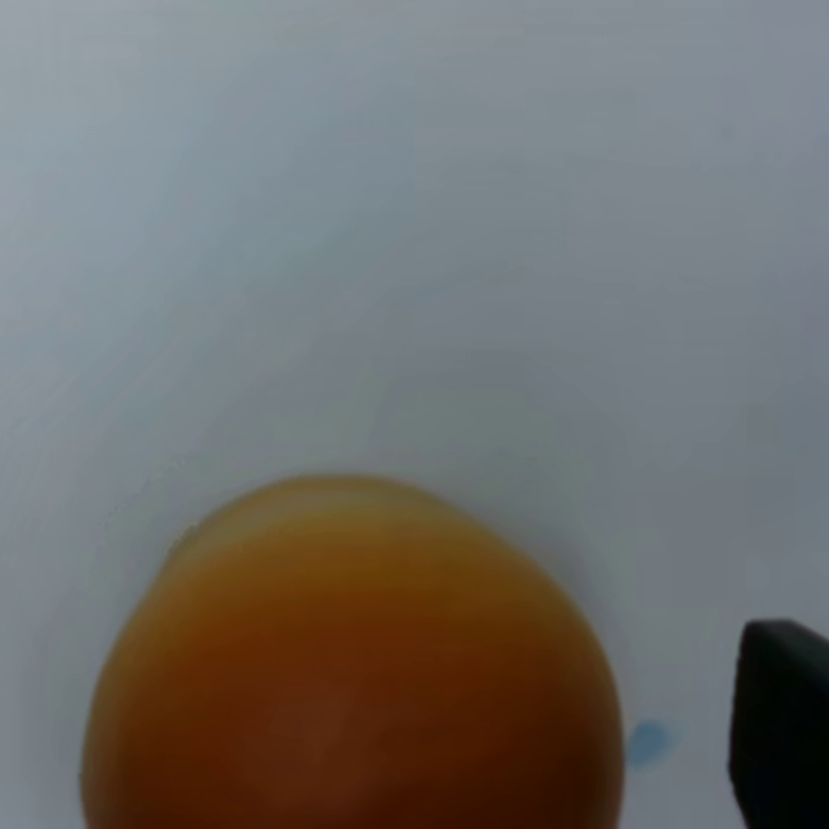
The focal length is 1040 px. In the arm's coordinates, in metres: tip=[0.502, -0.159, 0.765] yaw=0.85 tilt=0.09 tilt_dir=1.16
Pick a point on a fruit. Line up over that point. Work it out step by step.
Fruit: at (348, 664)
Going straight down, the gripper lands at: (340, 688)
Gap right in the picture ≈ 0.000 m
Gap up in the picture ≈ 0.004 m
Picture right, in the arm's axes = (cos(yaw), sin(yaw)) = (cos(0.85), sin(0.85)) = (0.660, 0.751)
Picture up, in the arm's axes = (-sin(yaw), cos(yaw)) = (-0.751, 0.660)
Move = gap right · picture right + gap up · picture up = 0.000 · (0.660, 0.751) + 0.004 · (-0.751, 0.660) = (-0.003, 0.003) m
Goal = tip + move = (0.502, -0.159) + (-0.003, 0.003) = (0.499, -0.156) m
Length of the move = √((-0.003)² + 0.003²) = 0.004 m
Already lined up (within 0.02 m)? 0.004 < 0.02, so yes
